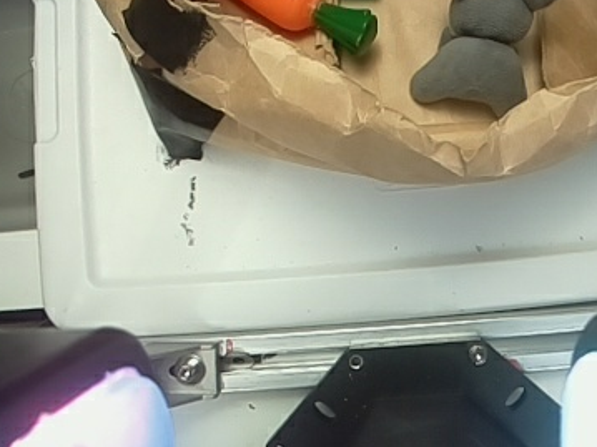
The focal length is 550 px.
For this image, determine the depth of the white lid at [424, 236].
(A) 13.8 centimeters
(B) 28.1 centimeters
(B)
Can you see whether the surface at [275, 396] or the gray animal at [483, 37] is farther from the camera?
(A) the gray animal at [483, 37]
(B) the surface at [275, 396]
(B)
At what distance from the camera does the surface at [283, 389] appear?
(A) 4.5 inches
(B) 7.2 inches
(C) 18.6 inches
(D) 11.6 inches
(D)
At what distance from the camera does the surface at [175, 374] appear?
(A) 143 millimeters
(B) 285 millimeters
(B)
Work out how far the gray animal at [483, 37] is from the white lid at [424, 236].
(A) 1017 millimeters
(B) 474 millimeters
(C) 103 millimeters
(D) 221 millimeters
(C)
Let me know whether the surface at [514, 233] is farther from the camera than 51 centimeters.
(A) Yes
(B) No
(B)
